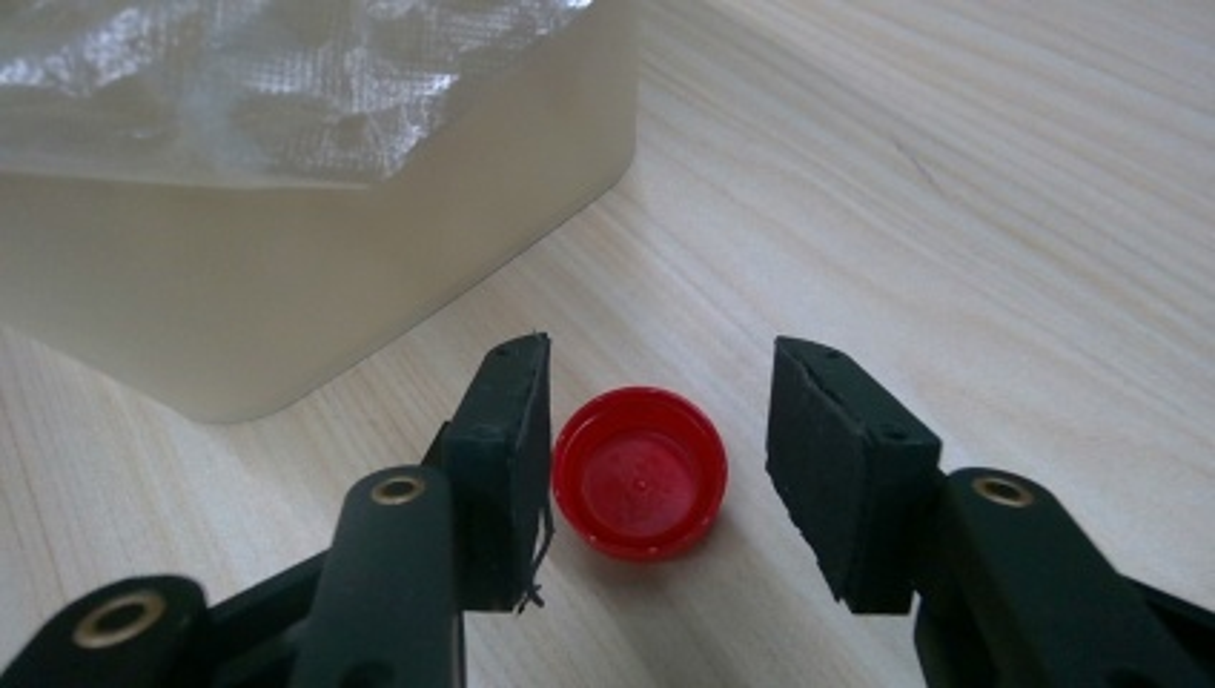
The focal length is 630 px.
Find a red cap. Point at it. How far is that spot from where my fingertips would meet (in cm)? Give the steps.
Where the fingertips would meet: at (655, 379), depth ≈ 11.2 cm
Red cap: at (640, 454), depth ≈ 12.7 cm
Forward = object depth - fingertip depth = 12.7 - 11.2 = 1.5 cm
Right of the fingertips ≈ -0.2 cm
Down from the fingertips ≈ 1.6 cm
Total distance = sqrt(forward^2 + right^2 + down^2) = sqrt(1.5^2 + (-0.2)^2 + 1.6^2) = 2.2 cm
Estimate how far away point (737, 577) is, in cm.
11.6
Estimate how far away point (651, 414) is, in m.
0.125
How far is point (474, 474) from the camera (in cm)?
7.1
